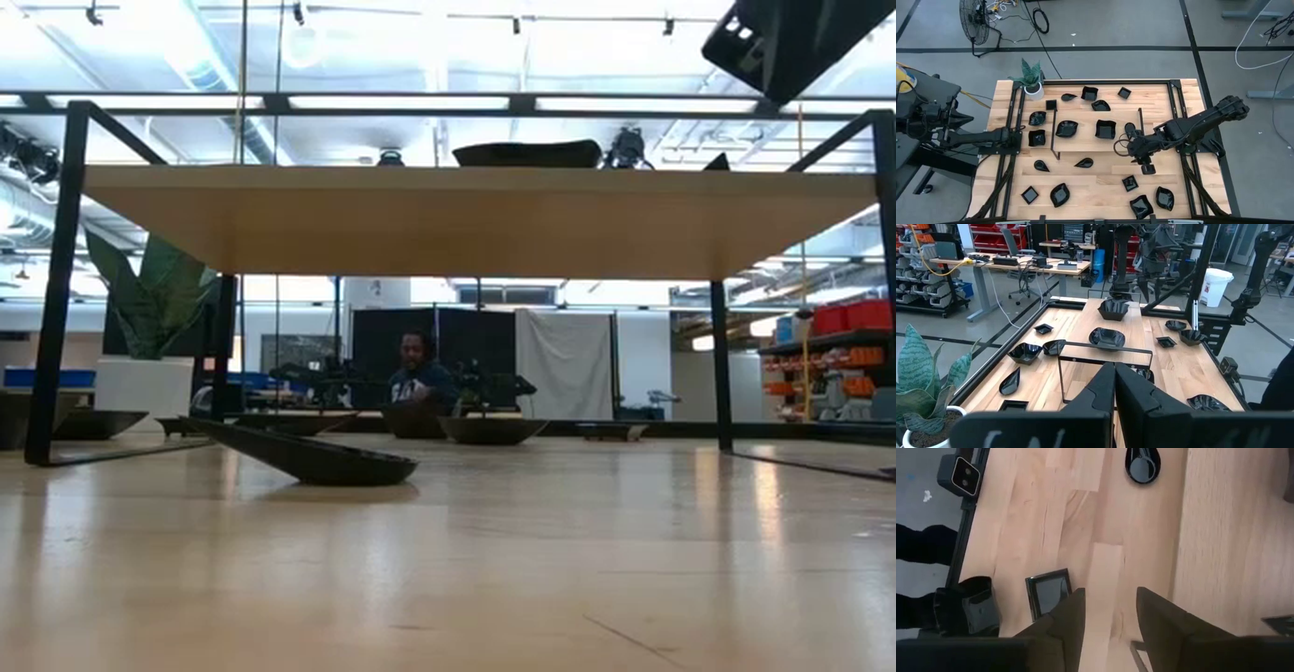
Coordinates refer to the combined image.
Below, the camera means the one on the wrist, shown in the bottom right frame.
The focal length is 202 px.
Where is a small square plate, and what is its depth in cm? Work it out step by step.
Location: (1050, 592)
Endpoints: (1028, 599), (1071, 589)
Apparent span = sqrt((1071 - 1028)^2 + (599 - 589)^2) = 44 px
Real span ≈ 5.9 cm
Depth = focal length * real span / apparent span = 202 * 5.9 / 44 = 27.1 cm
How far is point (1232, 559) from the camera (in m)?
0.13
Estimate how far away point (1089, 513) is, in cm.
29.8
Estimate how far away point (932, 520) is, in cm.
127.0
